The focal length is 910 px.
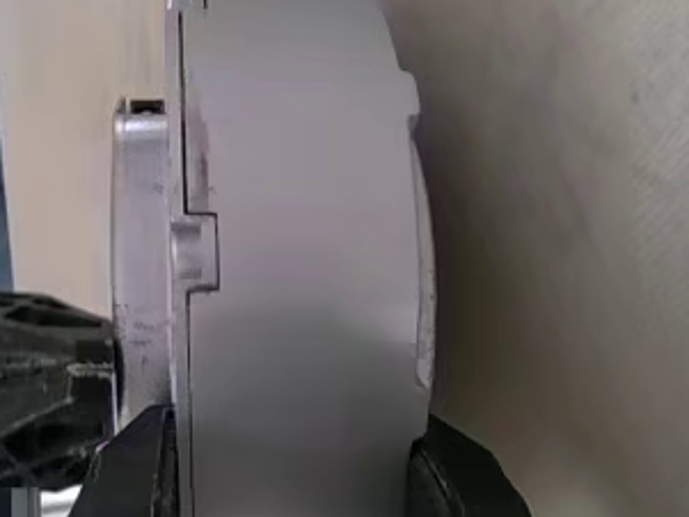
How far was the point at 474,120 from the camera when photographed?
131 mm

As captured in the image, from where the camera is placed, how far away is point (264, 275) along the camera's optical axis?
8.3 cm

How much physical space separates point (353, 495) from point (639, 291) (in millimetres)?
41

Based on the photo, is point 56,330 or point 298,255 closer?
point 298,255

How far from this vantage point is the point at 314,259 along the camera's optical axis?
8.4 centimetres

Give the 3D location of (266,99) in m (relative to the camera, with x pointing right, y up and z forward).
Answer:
(-0.008, 0.016, 0.089)

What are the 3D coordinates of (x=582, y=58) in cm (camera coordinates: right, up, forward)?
(2.7, 2.3, 11.2)

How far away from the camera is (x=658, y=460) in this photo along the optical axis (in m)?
0.10

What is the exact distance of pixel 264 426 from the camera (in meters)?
0.09

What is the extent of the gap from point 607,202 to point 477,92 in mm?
29

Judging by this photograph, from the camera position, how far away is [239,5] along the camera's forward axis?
0.321ft

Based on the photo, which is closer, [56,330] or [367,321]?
[367,321]

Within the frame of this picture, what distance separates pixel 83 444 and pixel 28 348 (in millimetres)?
16

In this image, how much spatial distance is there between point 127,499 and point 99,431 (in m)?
0.05

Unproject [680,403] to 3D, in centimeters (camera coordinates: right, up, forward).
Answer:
(3.5, -1.6, 10.2)

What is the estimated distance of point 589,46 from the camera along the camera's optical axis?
11.1 centimetres

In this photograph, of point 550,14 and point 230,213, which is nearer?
point 230,213

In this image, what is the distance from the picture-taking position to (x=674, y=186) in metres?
0.10

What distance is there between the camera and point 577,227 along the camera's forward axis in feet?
0.37

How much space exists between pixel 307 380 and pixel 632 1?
2.20 inches
